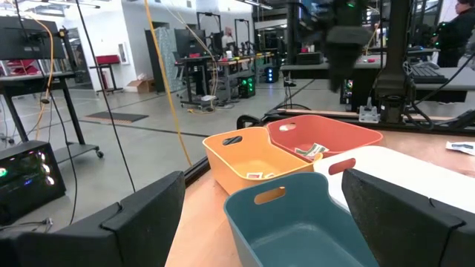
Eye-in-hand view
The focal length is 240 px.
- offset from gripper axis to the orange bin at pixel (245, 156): 1 mm right, 172 mm down.
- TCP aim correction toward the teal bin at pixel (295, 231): 68 mm right, 186 mm down.
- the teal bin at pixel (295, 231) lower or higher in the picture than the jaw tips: Lower.
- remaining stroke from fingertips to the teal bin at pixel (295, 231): 175 mm.
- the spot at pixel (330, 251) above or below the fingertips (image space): Below.
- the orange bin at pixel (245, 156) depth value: 538 mm.
